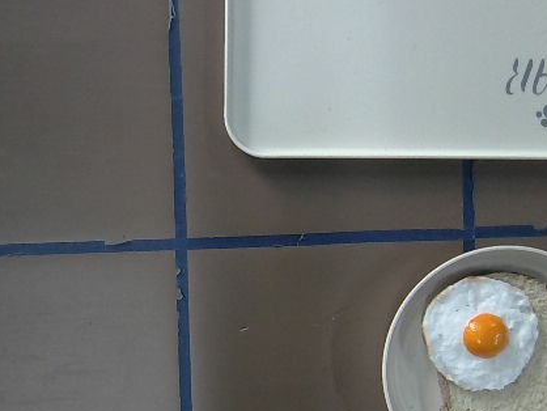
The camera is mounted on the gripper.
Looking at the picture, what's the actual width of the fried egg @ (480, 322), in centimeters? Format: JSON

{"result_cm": 8.9}

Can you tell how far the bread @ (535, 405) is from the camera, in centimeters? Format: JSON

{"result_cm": 49.5}

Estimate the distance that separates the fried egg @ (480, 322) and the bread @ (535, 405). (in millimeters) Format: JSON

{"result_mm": 89}

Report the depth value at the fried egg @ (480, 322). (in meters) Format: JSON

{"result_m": 0.478}

